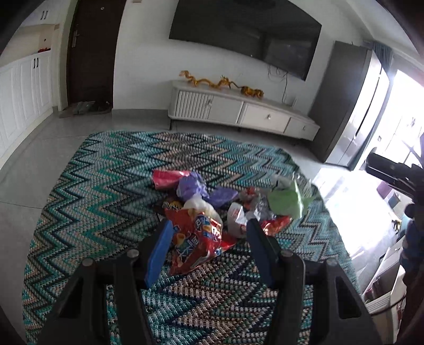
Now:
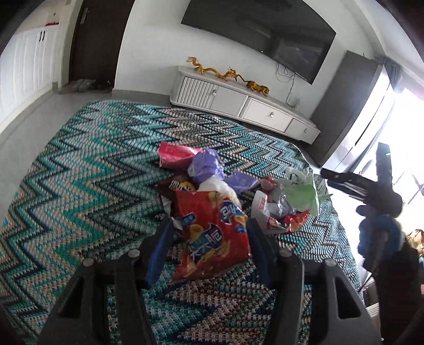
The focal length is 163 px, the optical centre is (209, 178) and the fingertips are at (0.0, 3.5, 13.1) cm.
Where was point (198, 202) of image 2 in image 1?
[181, 217]
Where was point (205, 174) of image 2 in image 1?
[188, 194]
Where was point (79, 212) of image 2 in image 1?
[95, 231]
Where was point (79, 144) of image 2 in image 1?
[88, 175]
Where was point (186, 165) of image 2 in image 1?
[176, 186]
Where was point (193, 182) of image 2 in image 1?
[180, 201]
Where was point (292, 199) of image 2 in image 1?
[275, 205]
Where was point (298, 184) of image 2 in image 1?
[284, 189]
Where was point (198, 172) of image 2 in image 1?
[182, 193]
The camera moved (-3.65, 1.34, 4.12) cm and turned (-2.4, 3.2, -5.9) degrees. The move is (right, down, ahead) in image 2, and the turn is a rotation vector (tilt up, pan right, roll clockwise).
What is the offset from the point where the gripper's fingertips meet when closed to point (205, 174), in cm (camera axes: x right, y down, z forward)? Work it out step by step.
In image 1: (188, 194)
Lens distortion: small
Corrected for the turn = (188, 194) rotated by (2.4, -3.2, 5.9) degrees = (178, 185)
Shift in x = 178 - 205 = -27 px
Pixels from centre = 178 - 209 = -31 px
Depth = (focal length × move right - pixels from centre × move ahead) / shift = (163 × (-3.65) - (-31) × 4.12) / (-27) = (-594.95 - (-127.72)) / (-27) = -467.23 / (-27) = 17.3 cm
Right of the camera = (x - centre x) × depth / focal length = (205 - 209) × 17.3 / 163 = -0.4 cm
Down from the camera = (y - centre y) × depth / focal length = (174 - 178) × 17.3 / 163 = -0.4 cm
Offset = (right, down, depth) - fingertips = (-0.4, -0.4, 17.3) - (0.0, 3.5, 13.1) = (-0.4, -3.9, 4.2) cm
If I closed now, would that point be between the fingertips? no
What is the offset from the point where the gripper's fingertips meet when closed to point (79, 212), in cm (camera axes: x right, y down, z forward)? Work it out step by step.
In image 1: (95, 231)
Lens distortion: too large to triangulate
Estimated depth ≈ 13.0 cm
Right of the camera ≈ -13.9 cm
Down from the camera ≈ 3.6 cm
Offset = (right, down, depth) - fingertips = (-13.9, 3.6, 13.0) - (0.0, 3.5, 13.1) = (-13.9, 0.1, -0.1) cm
If I closed now, would that point be between the fingertips? no
